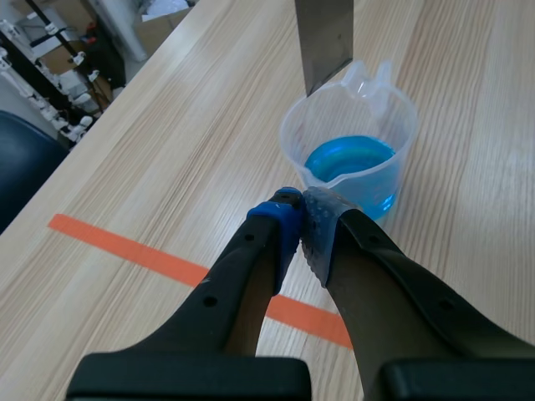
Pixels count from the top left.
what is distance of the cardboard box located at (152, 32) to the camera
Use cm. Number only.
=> 201.9
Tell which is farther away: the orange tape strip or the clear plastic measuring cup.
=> clear plastic measuring cup
